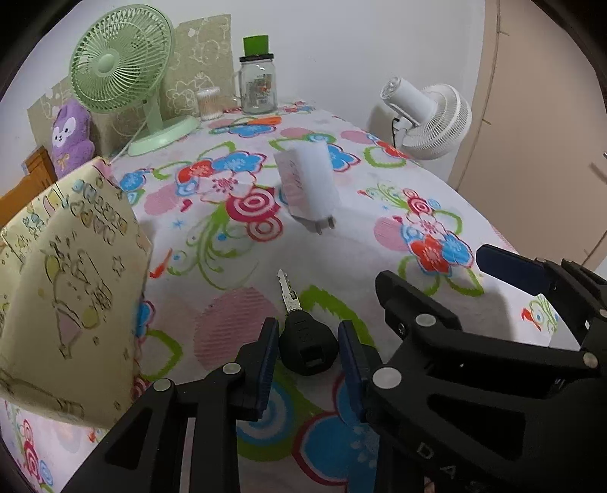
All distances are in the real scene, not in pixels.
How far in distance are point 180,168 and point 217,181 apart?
91mm

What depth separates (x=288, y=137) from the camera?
0.317 meters

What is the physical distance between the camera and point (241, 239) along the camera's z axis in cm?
18.2

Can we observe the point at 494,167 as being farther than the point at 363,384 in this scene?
Yes

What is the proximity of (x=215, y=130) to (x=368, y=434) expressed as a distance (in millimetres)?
481

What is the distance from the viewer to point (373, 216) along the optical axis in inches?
7.84

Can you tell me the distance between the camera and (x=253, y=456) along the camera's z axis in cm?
8.8

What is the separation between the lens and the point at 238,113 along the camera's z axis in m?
0.434

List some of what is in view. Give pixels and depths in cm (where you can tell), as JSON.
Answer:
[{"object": "flowered tablecloth", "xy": [235, 258], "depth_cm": 16.9}, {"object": "white fan", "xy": [428, 117], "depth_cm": 51.6}, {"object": "purple plush", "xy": [72, 137]}, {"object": "white plug adapter", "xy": [309, 182], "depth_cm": 15.5}, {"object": "swab tub", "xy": [208, 102], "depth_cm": 39.4}, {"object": "green fan", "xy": [117, 61]}]

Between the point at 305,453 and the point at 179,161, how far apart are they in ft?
1.213

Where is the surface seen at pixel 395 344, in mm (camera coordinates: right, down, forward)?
(54, 48, 127)

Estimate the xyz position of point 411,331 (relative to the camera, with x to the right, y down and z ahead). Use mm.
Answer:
(35, 22, 70)

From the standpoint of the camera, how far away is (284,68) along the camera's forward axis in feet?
1.497

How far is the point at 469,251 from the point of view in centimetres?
17.5

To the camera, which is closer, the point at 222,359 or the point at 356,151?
the point at 222,359

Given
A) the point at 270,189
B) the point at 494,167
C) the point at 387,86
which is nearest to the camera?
the point at 270,189

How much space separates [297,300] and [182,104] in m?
0.592

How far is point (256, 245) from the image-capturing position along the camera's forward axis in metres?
0.177
